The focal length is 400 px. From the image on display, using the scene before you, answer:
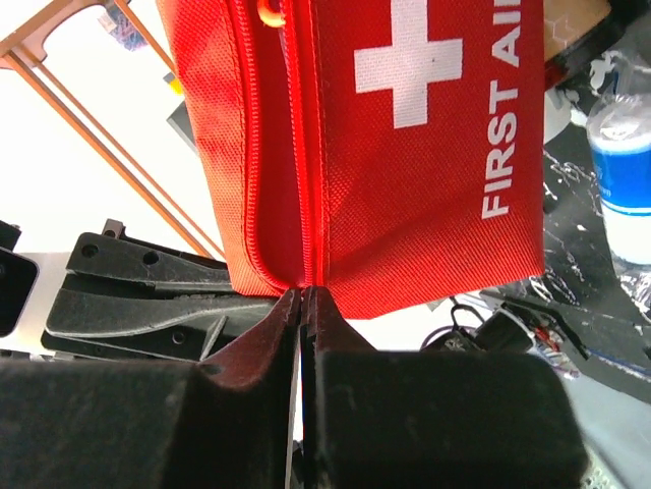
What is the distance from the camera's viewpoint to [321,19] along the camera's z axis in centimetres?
11.8

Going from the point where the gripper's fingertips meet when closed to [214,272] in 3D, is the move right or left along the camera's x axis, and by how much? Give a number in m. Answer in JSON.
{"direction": "left", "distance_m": 0.046}

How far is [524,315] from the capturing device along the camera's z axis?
0.505 meters

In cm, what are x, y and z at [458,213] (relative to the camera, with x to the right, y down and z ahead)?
(5.0, -1.3, 15.2)

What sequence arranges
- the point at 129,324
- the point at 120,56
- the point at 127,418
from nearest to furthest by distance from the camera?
1. the point at 127,418
2. the point at 129,324
3. the point at 120,56

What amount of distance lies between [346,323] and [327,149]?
0.195 feet

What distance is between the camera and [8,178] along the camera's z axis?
28.64 inches

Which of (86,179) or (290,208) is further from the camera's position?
(86,179)

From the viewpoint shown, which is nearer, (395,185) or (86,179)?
(395,185)

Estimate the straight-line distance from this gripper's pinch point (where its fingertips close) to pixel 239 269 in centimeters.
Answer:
3.0

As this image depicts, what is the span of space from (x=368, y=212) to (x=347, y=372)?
0.108 meters

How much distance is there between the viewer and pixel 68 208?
2.599 feet

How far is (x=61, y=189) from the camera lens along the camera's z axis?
0.777 m

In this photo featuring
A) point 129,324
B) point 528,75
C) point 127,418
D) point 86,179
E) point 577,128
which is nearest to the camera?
point 127,418

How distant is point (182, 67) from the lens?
132 millimetres

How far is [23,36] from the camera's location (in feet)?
1.415

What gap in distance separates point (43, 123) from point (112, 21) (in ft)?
1.120

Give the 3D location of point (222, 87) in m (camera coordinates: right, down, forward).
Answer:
(-0.034, -0.052, 0.130)

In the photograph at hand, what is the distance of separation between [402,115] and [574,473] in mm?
123

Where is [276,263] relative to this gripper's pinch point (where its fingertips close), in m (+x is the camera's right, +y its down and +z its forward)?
(-0.011, -0.011, 0.003)

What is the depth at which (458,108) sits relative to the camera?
0.138m

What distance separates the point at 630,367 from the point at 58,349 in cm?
46.1

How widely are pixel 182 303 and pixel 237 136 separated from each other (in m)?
0.090

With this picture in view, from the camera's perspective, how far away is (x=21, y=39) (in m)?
0.431

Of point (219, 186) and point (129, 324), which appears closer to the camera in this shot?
point (219, 186)

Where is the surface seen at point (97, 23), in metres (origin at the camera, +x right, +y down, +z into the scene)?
(-0.293, -0.286, 0.505)

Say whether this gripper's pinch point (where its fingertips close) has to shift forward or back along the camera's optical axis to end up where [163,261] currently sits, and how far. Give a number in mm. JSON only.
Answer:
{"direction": "forward", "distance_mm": 49}
